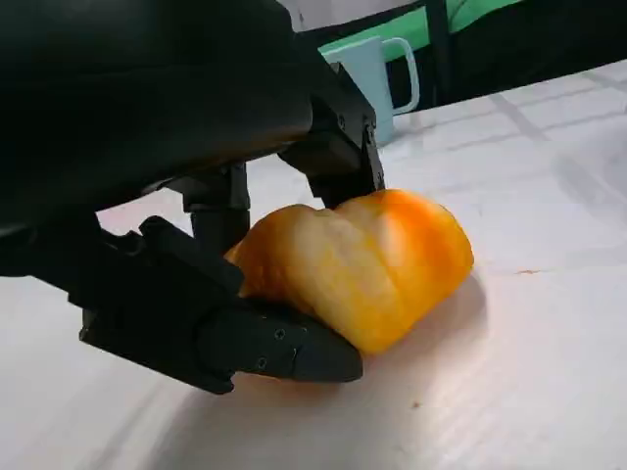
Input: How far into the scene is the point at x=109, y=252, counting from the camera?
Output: Roughly 7.5 cm from the viewpoint.
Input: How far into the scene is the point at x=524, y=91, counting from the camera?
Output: Roughly 42.0 cm from the viewpoint.
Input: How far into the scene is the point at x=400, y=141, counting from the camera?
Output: Roughly 38.7 cm from the viewpoint.
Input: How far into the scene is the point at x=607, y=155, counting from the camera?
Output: Roughly 22.6 cm from the viewpoint.
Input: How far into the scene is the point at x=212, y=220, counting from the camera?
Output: Roughly 13.9 cm from the viewpoint.
